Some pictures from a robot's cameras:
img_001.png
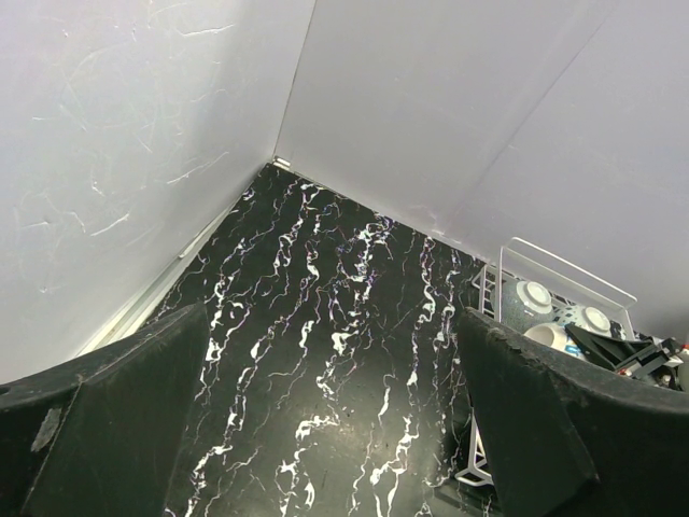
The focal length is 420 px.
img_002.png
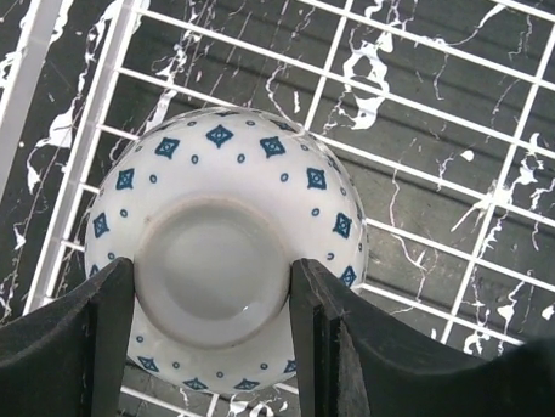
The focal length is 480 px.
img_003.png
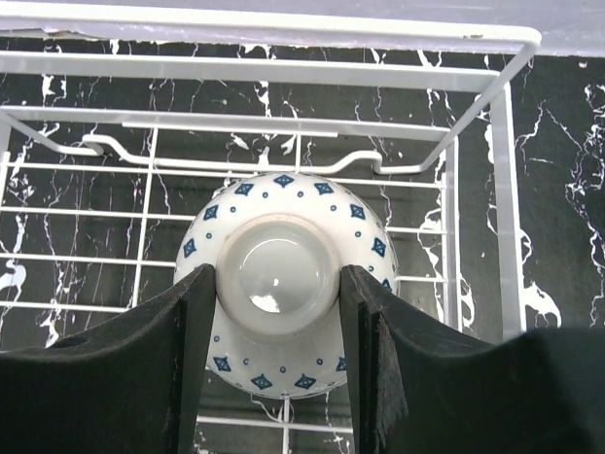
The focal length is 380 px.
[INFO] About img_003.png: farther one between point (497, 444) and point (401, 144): point (401, 144)
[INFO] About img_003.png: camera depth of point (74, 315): 24.7 centimeters
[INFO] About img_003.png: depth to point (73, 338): 7.6 centimeters
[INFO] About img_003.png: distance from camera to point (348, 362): 14.0 centimeters
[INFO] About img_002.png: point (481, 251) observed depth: 25.1 centimeters
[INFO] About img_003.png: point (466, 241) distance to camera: 25.2 centimeters
